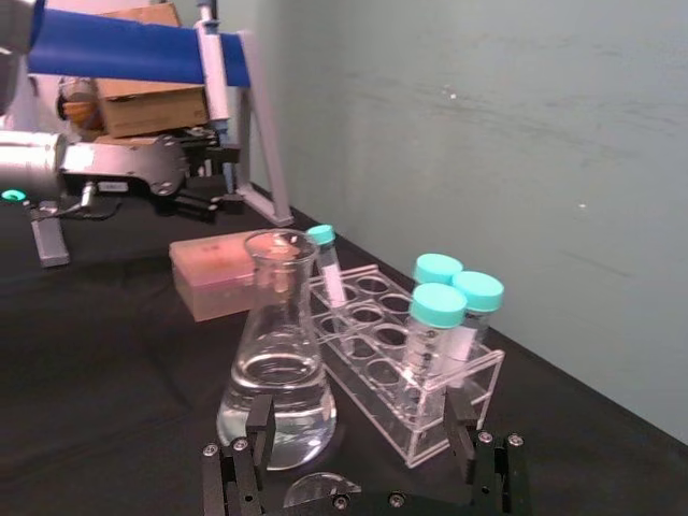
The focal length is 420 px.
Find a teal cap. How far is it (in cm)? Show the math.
Position in the image: (438, 305)
Edge pixels: (412, 300), (463, 311)
Apparent span = √((463 - 412)² + (311 - 300)²) = 52 px
True span ≈ 3.2 cm
Depth = focal length × true span / apparent span = 420 × 3.2 / 52 = 25.8 cm
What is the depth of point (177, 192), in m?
0.358
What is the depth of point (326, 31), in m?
1.137
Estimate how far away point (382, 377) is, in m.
0.358
